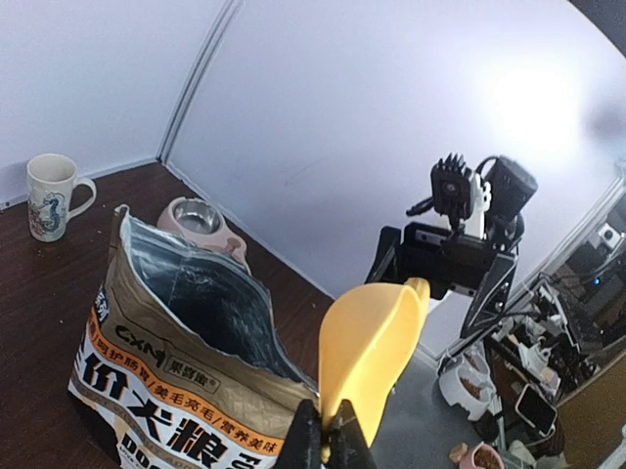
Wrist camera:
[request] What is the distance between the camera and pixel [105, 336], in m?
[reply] Around 0.187 m.
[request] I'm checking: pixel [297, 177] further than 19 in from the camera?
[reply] yes
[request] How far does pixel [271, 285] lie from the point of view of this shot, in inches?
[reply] It's roughly 29.1 in from the lens.
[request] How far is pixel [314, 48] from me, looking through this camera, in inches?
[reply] The depth is 26.7 in.
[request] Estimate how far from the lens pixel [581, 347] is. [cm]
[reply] Its depth is about 53.8 cm.
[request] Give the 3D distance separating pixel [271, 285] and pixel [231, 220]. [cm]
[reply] Close to 26.1 cm.
